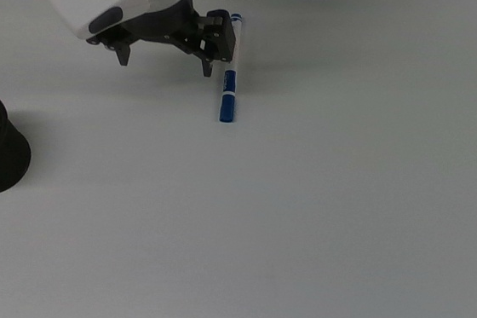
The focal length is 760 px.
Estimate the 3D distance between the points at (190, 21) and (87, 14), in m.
0.127
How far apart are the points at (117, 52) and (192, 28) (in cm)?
11.0
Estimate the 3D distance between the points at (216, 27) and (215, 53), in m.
0.055
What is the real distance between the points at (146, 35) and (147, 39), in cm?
6.2
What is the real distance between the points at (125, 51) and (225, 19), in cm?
14.1
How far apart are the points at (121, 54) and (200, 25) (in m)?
0.113
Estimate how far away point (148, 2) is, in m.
0.649
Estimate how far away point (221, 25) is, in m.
0.741
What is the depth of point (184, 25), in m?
0.736
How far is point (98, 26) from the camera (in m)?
0.639
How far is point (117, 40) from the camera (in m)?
0.770
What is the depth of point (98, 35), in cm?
77.4
